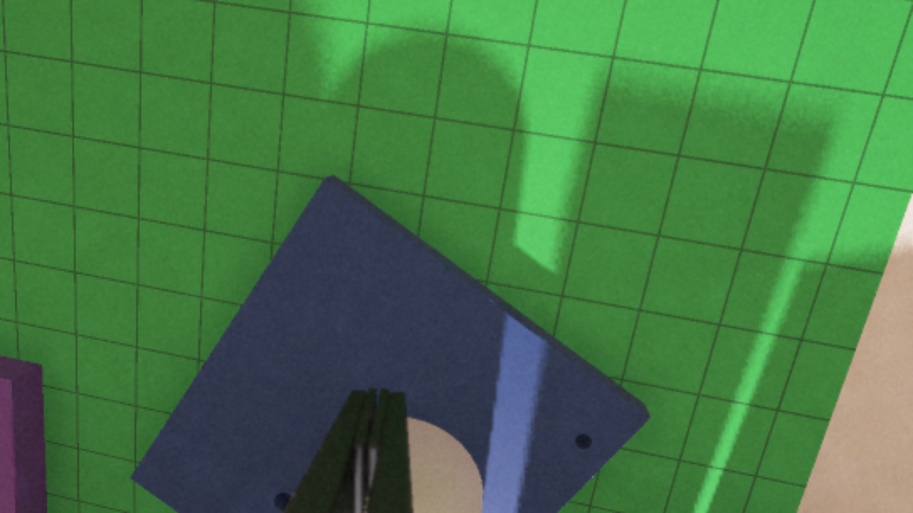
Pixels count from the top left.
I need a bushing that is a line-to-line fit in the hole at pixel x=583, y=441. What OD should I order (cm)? 0.5 cm.
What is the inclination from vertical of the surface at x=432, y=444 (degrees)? 0 degrees.
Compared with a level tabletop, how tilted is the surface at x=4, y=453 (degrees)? 1 degree.
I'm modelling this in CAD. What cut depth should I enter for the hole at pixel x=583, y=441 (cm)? 0.5 cm.
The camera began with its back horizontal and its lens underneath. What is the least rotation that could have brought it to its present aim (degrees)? 15 degrees.
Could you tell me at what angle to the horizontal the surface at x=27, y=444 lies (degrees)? 90 degrees.
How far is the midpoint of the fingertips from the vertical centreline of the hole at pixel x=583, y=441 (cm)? 6.7 cm.
